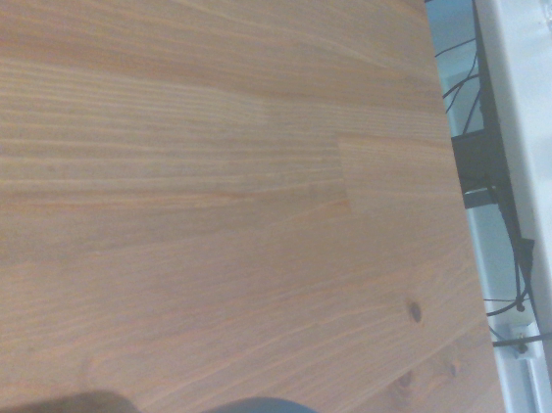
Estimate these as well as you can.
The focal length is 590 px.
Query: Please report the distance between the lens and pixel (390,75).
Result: About 15.5 inches.
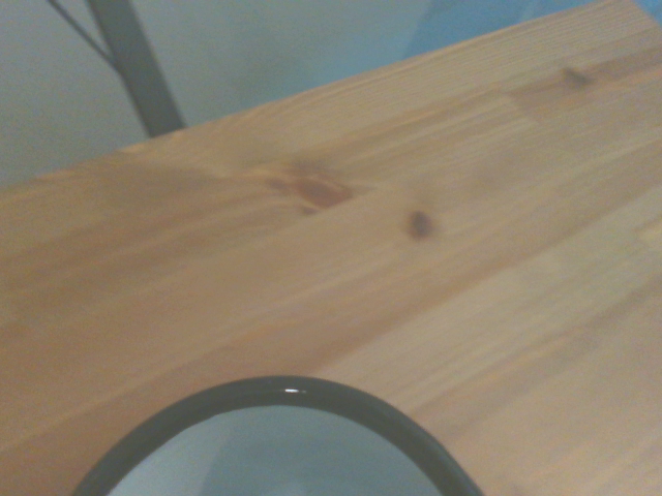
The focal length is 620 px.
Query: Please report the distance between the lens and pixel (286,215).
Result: About 14.5 inches.
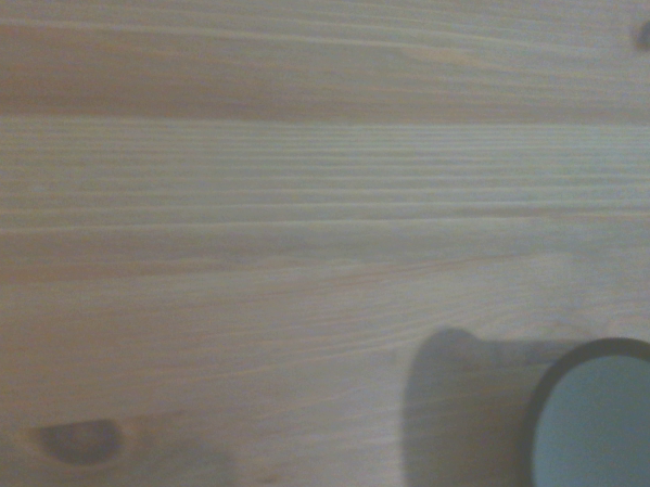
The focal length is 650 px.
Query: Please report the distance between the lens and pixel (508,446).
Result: About 10.5 inches.
